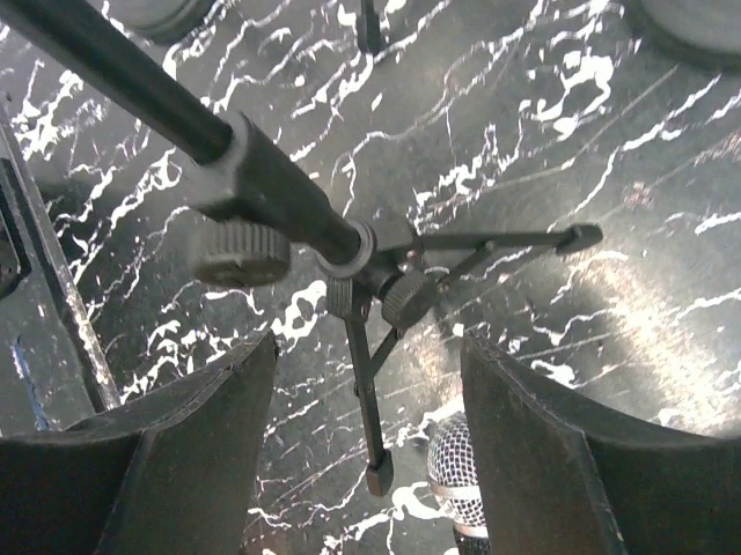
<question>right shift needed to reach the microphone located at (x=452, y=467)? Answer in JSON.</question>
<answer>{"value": true}</answer>
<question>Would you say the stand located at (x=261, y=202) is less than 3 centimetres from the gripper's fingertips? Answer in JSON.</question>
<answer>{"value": false}</answer>
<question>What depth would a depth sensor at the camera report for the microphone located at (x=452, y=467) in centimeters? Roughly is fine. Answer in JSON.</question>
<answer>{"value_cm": 20}</answer>
